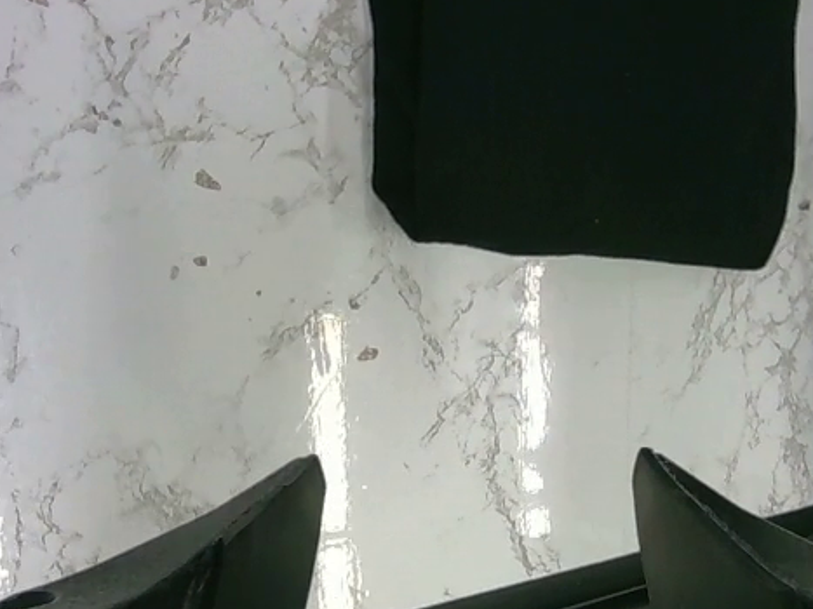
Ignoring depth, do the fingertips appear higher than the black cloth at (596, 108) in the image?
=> No
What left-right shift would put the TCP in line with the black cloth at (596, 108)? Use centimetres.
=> Right 6.2 cm
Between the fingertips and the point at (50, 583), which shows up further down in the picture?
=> The point at (50, 583)
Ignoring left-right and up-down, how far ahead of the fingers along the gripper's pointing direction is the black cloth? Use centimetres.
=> About 25.9 cm
